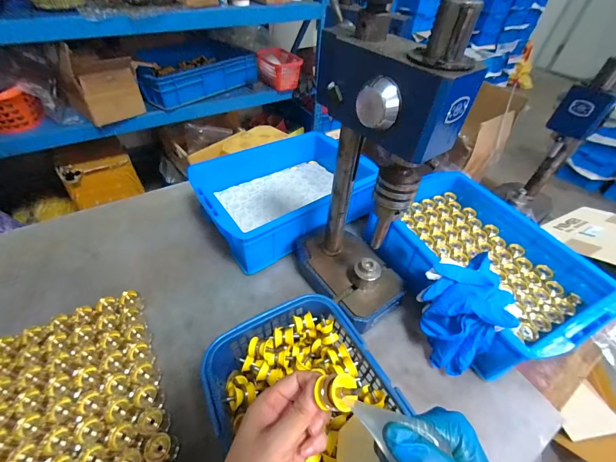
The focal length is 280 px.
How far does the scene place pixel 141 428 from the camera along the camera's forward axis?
34.6 centimetres

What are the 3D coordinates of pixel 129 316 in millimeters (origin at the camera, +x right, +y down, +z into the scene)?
(-277, 133, 440)

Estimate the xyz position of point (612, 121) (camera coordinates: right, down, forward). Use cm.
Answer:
(51.9, -18.6, 48.2)

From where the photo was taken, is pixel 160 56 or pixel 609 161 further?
pixel 609 161

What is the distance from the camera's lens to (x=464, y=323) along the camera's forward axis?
382 millimetres

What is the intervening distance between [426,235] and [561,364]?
281 mm

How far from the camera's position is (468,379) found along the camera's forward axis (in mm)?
423

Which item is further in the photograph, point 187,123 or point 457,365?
point 187,123

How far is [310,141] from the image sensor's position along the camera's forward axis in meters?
0.724

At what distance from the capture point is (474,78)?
237 millimetres

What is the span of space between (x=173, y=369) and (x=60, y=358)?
5.88 inches

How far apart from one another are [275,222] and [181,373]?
0.265 meters

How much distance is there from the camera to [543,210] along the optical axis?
0.685 metres

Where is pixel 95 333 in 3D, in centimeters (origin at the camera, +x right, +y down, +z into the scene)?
(-31.4, 15.1, 41.8)

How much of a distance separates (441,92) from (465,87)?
0.095 ft

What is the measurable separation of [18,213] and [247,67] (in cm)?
110.2

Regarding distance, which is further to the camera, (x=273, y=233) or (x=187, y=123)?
(x=187, y=123)

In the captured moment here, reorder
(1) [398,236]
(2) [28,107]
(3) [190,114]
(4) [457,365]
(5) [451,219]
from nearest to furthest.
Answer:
(4) [457,365] < (1) [398,236] < (5) [451,219] < (2) [28,107] < (3) [190,114]

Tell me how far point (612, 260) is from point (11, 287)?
106.3 cm

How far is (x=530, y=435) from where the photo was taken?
382 millimetres

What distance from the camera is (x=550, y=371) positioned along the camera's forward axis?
1.432ft

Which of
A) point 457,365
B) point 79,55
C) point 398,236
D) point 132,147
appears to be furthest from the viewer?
point 132,147

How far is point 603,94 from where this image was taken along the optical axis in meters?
0.463
